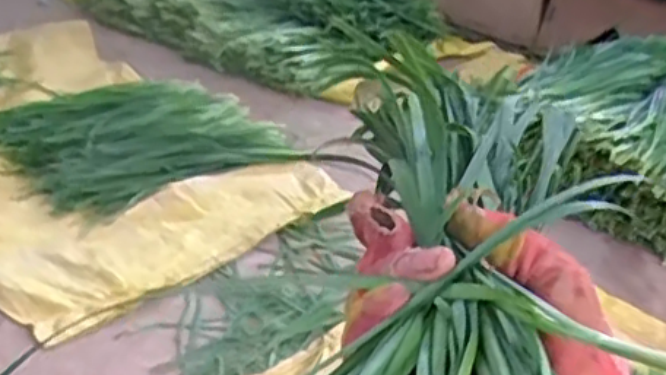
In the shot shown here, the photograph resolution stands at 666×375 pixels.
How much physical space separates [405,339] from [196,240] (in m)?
0.900

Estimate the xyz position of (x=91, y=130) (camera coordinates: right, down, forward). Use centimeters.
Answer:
(-38.0, -8.9, 132.2)

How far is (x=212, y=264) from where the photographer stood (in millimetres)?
1122

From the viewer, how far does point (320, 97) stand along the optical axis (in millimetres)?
1581

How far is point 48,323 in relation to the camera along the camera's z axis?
98.7cm

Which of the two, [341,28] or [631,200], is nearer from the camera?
[631,200]

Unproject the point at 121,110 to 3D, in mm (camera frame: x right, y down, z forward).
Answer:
(-351, -129, 1399)

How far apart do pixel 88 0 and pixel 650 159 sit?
1.250 meters

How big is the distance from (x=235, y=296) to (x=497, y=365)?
2.698 ft

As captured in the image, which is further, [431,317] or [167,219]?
[167,219]

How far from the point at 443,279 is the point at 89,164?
104.2 cm

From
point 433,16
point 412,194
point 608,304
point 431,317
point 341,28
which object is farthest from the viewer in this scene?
point 433,16

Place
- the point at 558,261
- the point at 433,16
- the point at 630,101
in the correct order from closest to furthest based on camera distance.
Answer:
the point at 558,261
the point at 630,101
the point at 433,16

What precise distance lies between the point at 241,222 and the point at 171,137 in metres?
0.214

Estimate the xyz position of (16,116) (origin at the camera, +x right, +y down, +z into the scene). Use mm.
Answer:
(-518, -117, 1376)

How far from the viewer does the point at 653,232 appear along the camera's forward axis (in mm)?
1240

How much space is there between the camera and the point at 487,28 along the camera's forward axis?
6.705ft

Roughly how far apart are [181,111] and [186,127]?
64 millimetres

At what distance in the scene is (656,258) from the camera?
1231 millimetres

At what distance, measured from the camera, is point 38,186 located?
1.241 m

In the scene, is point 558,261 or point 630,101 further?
point 630,101

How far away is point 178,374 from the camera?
3.128ft

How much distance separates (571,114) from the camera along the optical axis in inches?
49.64
